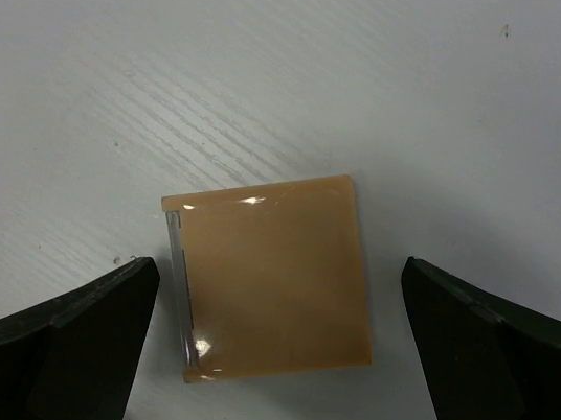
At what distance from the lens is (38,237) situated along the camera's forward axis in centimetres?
15.4

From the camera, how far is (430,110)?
14.8cm

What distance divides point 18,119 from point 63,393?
0.371ft

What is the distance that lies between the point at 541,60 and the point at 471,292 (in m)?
0.097

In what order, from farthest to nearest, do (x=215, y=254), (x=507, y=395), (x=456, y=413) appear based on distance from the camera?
(x=215, y=254) > (x=456, y=413) > (x=507, y=395)

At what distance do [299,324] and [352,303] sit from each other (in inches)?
0.77

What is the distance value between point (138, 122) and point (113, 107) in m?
0.011

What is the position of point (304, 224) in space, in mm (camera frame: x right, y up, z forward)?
(8, -5, 142)

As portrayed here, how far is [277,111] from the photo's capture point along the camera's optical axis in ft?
0.493

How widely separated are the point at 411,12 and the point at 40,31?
0.138m

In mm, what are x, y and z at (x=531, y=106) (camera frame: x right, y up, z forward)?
(90, 37, 147)

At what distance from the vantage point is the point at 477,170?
0.487 feet

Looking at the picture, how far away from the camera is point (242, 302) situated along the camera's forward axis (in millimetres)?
144

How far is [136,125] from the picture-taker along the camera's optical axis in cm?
15.2

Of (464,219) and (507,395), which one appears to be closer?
(507,395)

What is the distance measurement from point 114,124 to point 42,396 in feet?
0.333

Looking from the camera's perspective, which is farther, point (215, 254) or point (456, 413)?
point (215, 254)

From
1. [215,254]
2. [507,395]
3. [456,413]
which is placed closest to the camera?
[507,395]

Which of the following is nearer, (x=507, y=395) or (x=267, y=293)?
(x=507, y=395)

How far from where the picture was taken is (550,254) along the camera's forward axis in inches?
5.83

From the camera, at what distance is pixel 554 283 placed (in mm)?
148

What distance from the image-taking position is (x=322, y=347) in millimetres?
144

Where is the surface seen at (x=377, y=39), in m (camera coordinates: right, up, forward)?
(0.035, 0.062, 0.149)
